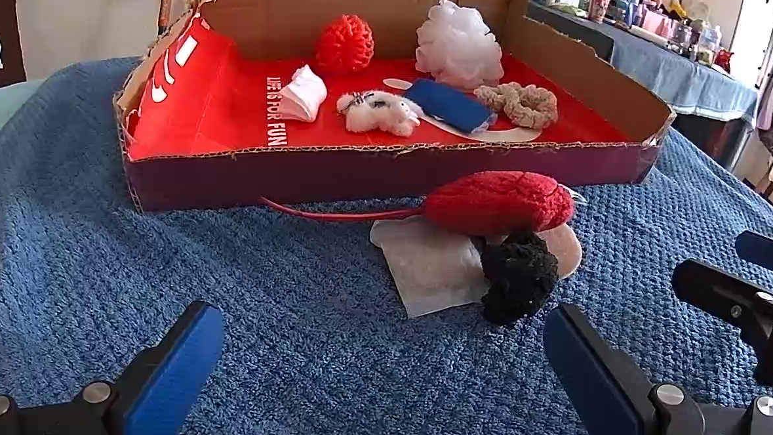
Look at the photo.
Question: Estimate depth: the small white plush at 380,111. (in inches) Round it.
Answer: 11 inches

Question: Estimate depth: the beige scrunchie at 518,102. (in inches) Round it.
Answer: 13 inches

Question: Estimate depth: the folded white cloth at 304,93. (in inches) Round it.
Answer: 11 inches

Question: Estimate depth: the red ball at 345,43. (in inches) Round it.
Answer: 14 inches

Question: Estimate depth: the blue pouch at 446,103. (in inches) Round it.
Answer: 13 inches

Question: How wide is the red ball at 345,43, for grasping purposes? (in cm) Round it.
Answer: 5 centimeters

